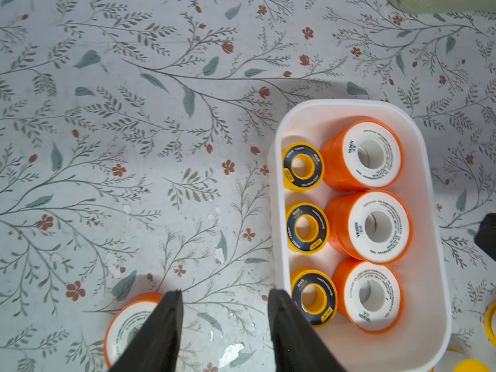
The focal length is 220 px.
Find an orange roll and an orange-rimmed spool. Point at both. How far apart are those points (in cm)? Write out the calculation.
Orange roll: pixel (362, 154), depth ≈ 25.1 cm
Orange-rimmed spool: pixel (133, 315), depth ≈ 21.7 cm
Difference in the image plane ≈ 28.6 cm
Depth difference = 25.1 - 21.7 = 3.4 cm
Total distance = √(difference in the image plane² + depth difference²) = √(28.6² + 3.4²) = 28.8 cm
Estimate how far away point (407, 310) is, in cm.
23.7
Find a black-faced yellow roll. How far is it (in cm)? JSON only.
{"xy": [313, 293], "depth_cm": 25.0}
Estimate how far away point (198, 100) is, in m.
0.28
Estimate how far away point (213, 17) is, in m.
0.29
